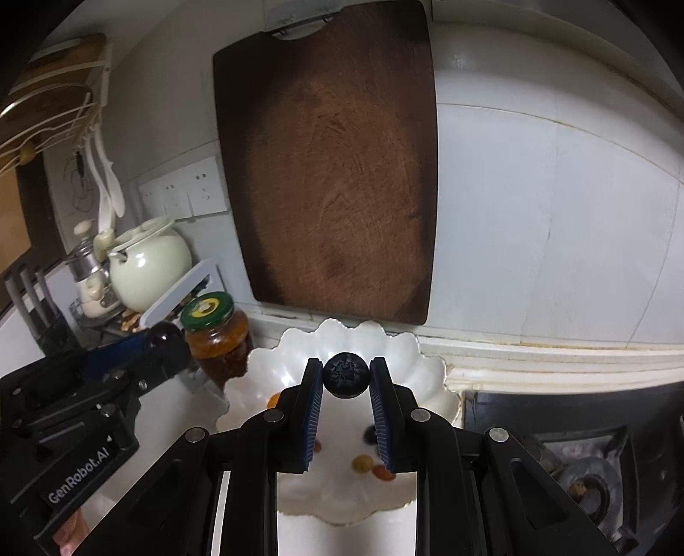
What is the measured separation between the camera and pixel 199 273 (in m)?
0.382

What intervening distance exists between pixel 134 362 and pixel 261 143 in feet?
0.889

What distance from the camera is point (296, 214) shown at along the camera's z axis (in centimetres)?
30.2

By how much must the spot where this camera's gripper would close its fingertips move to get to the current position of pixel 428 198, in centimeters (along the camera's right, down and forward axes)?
(8.2, -13.2, 11.4)

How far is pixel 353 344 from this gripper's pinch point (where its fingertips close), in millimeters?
261

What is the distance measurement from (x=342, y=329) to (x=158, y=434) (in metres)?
0.353

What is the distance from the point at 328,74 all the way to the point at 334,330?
33.6cm

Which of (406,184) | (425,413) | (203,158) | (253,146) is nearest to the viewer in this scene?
(425,413)

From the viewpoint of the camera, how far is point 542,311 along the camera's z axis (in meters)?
0.294

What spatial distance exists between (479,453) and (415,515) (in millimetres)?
239

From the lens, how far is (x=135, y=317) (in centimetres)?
34.8

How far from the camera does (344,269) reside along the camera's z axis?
324 mm

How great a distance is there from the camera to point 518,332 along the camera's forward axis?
1.070ft

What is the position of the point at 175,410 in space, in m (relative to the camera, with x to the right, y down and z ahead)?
(-0.284, 0.194, 0.341)

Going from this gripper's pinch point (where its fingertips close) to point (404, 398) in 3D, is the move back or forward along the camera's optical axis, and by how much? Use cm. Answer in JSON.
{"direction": "back", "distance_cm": 3.9}

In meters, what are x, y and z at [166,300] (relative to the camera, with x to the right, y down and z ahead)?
(-0.252, 0.009, 0.309)

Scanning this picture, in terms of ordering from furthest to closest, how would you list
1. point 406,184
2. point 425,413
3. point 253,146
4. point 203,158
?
point 203,158, point 253,146, point 406,184, point 425,413

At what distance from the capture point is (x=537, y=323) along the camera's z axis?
1.010 feet

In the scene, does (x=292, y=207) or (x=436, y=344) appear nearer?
(x=292, y=207)

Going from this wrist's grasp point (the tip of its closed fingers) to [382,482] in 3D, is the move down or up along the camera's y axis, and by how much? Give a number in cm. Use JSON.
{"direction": "down", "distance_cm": 17.0}

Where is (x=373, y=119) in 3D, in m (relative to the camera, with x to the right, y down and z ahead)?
(0.028, -0.170, 0.216)

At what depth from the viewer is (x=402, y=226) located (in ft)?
0.882

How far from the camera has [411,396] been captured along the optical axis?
92 millimetres

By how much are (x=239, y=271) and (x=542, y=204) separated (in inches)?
18.07

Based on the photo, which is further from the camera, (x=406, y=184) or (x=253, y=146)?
(x=253, y=146)

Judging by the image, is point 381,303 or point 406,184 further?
point 381,303

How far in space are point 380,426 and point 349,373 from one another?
35mm
